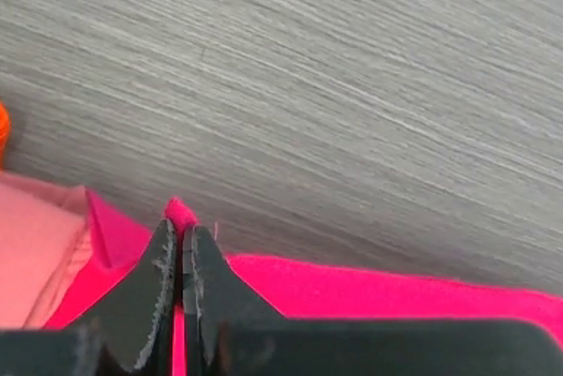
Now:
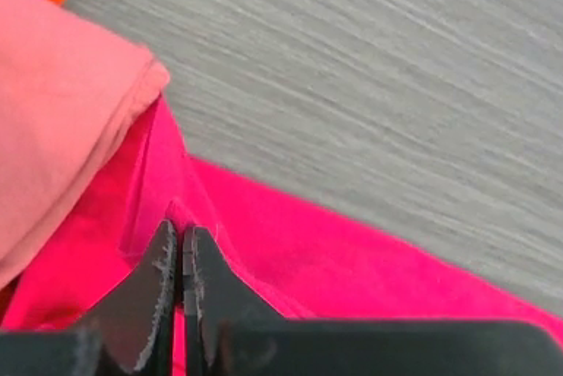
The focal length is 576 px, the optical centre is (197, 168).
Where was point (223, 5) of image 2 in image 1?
[180, 122]
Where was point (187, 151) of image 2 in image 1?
hidden
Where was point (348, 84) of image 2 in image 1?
[318, 195]
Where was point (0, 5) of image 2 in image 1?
out of view
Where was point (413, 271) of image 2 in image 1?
out of view
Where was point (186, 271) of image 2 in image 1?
on the gripper
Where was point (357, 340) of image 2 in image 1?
on the gripper
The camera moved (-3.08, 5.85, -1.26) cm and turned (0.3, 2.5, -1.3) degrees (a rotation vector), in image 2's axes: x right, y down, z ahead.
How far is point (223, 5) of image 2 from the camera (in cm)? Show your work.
Match in image 1: (180, 122)
Lens distortion: small
Without the rotation = (180, 122) rotated by (-0.3, -2.5, 1.3) degrees = (156, 124)
Shift in y = 124 - 5 = 119 px
Pixels from centre = 124 - 168 = -44 px
Depth = (focal length · move down - pixels from centre · move ahead) / shift = (576 · 5.85 - (-44) · (-1.26)) / 119 = (3369.6 - 55.44) / 119 = 3314.16 / 119 = 27.9 cm
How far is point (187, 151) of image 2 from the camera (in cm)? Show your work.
Match in image 1: hidden, so can't triangulate
Estimated depth ≈ 26.2 cm
